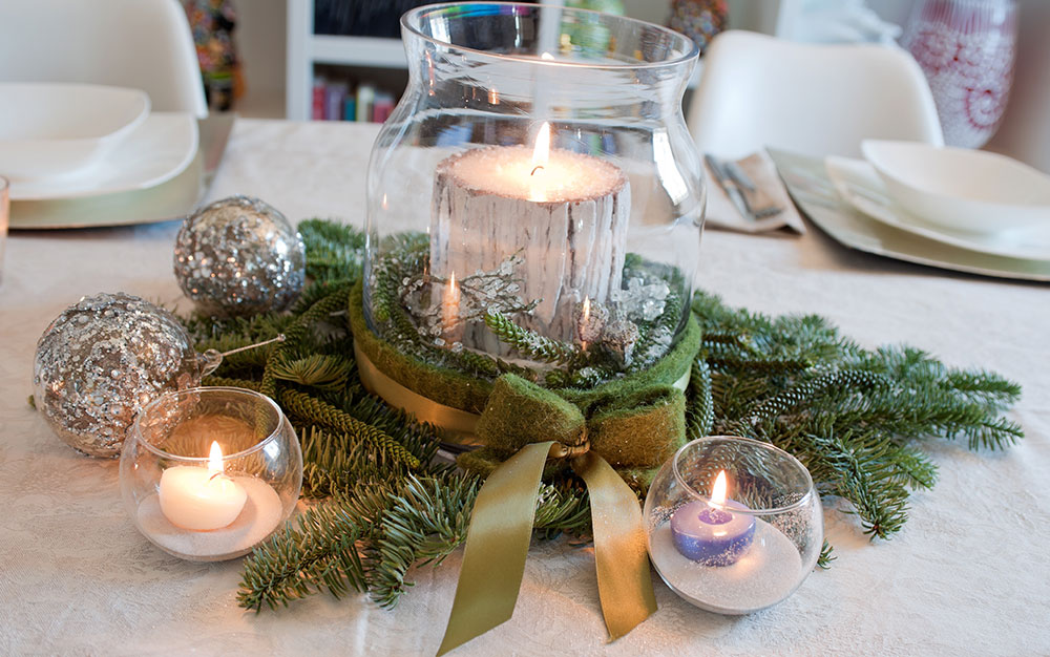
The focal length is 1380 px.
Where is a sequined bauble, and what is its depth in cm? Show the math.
Location: (108, 368)
Edge pixels: (47, 419), (173, 316)
Size in the image = √((173 - 47)² + (419 - 316)²) = 163 px
Physical size ≈ 9.3 cm
Depth = focal length × physical size / size in the image = 1380 × 9.3 / 163 = 78.7 cm
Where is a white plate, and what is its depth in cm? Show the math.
Location: (126, 163)
Edge pixels: (11, 198), (195, 133)
Size in the image = √((195 - 11)² + (198 - 133)²) = 195 px
Physical size ≈ 16.9 cm
Depth = focal length × physical size / size in the image = 1380 × 16.9 / 195 = 119.6 cm
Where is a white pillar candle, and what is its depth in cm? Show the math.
Location: (532, 227)
Edge pixels: (434, 197), (625, 254)
Size in the image = √((625 - 434)² + (254 - 197)²) = 199 px
Physical size ≈ 11.7 cm
Depth = focal length × physical size / size in the image = 1380 × 11.7 / 199 = 81.1 cm
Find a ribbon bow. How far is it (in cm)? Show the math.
Location: (516, 492)
Edge pixels: (442, 654), (627, 389)
Size in the image = √((627 - 442)² + (654 - 389)²) = 323 px
Physical size ≈ 17.7 cm
Depth = focal length × physical size / size in the image = 1380 × 17.7 / 323 = 75.6 cm
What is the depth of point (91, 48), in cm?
158.2
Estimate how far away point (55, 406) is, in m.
0.783
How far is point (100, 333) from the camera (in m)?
0.792
